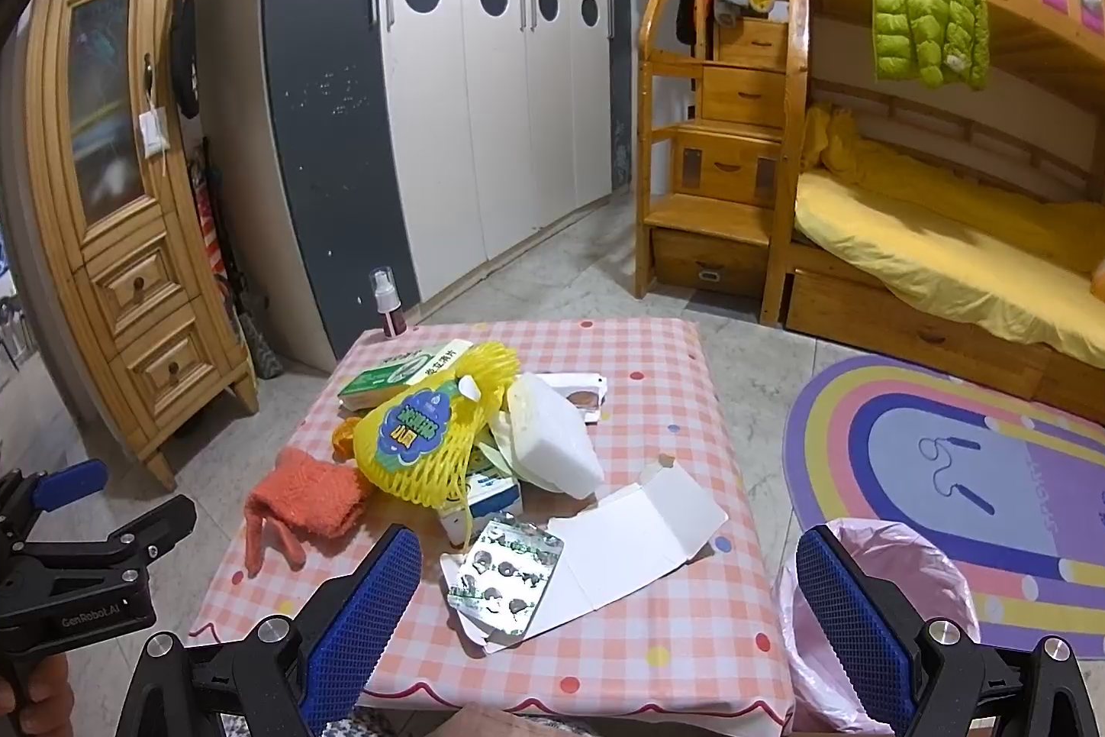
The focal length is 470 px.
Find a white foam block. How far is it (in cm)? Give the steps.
Position in the image: (553, 436)
Edge pixels: (509, 405), (602, 481)
Size in the image = sqrt((602 - 509)**2 + (481 - 405)**2) = 120 px
Real size ~ 9.3 cm
Distance = focal length * real size / size in the image = 470 * 9.3 / 120 = 36.4 cm
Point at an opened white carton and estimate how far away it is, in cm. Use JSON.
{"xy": [641, 539], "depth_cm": 34.0}
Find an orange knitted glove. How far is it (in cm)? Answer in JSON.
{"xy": [305, 493], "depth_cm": 33.8}
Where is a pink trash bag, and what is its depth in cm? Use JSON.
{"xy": [930, 576], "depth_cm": 46.0}
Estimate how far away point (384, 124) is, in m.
1.07
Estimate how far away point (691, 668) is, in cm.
25.9
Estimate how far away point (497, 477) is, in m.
0.34
